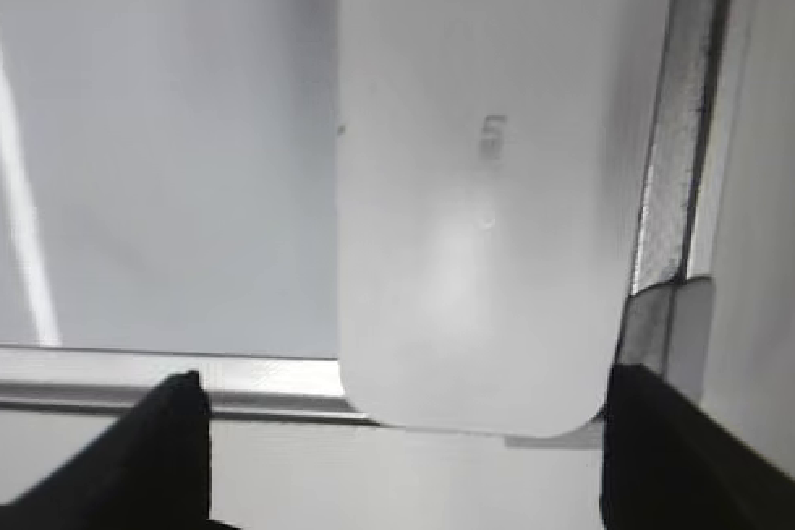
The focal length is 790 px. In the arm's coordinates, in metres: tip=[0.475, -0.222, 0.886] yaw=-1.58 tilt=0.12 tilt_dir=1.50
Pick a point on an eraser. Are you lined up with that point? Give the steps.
Eraser: at (486, 170)
Where the gripper would land: (428, 273)
Gap right in the image ≈ 0.012 m
Gap up in the image ≈ 0.023 m
Image right, in the arm's axes = (cos(yaw), sin(yaw)) = (cos(-1.58), sin(-1.58)) = (-0.009, -1.000)
Image up, in the arm's axes = (-sin(yaw), cos(yaw)) = (1.000, -0.009)
Move = gap right × image right + gap up × image up = 0.012 × (-0.009, -1.000) + 0.023 × (1.000, -0.009) = (0.023, -0.012) m
New position = tip + move = (0.475, -0.222) + (0.023, -0.012) = (0.498, -0.234) m
Distance to move = √(0.023² + (-0.012)²) = 0.026 m
Lined up (within 0.02 m)? 0.026 ≥ 0.02, so no
